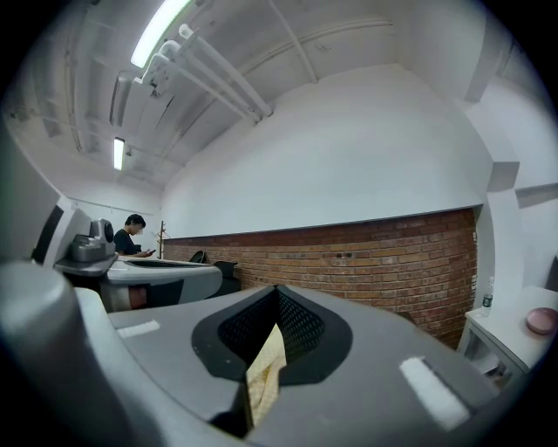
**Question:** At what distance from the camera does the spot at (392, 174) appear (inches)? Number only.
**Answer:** 26.6

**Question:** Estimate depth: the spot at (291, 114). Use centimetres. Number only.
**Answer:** 117.4

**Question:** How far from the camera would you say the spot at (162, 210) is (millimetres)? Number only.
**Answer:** 3049

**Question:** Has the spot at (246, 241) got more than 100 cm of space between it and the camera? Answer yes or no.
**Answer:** yes

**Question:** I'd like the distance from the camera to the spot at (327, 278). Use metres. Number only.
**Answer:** 0.928

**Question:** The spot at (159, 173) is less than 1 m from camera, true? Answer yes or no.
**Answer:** no

